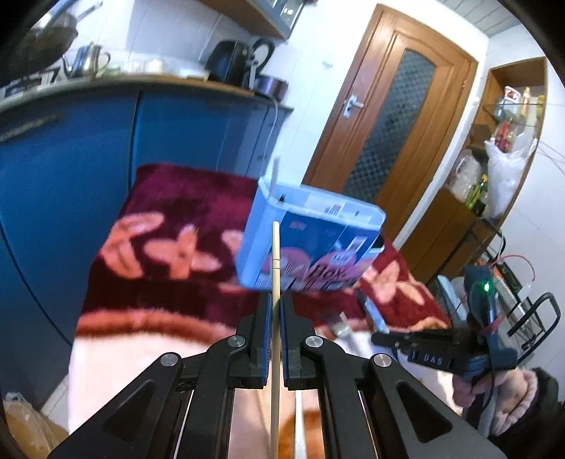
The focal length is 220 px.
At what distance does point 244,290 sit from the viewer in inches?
9.75

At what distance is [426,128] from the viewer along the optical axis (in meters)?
1.102

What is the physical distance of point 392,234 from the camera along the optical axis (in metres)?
1.555

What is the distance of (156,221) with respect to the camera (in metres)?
0.281

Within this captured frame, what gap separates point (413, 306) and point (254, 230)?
31.5 centimetres

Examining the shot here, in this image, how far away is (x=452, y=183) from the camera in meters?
1.029

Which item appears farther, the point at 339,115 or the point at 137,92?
the point at 339,115

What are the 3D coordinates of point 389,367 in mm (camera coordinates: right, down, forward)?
(39, 44, 60)

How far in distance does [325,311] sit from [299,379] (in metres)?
0.208

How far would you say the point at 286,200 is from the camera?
0.259 m

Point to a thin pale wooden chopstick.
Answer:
[275,268]

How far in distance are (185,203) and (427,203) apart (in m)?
1.587

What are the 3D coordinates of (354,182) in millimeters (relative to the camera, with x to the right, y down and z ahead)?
(560, -429, 1479)

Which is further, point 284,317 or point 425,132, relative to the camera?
point 425,132

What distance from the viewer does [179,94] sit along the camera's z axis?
1.511ft

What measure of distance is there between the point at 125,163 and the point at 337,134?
52.23 inches

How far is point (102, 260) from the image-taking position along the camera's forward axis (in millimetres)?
208

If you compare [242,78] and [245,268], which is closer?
[245,268]
